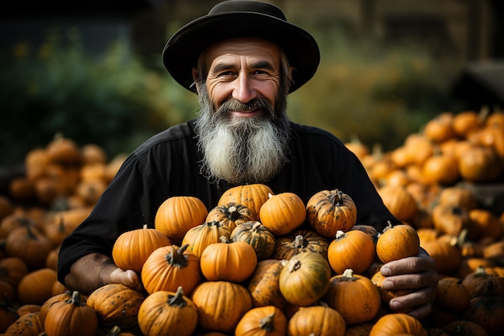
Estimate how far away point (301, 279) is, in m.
2.096
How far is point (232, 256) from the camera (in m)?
2.186
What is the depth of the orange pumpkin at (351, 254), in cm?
237.7
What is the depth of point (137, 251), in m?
2.408
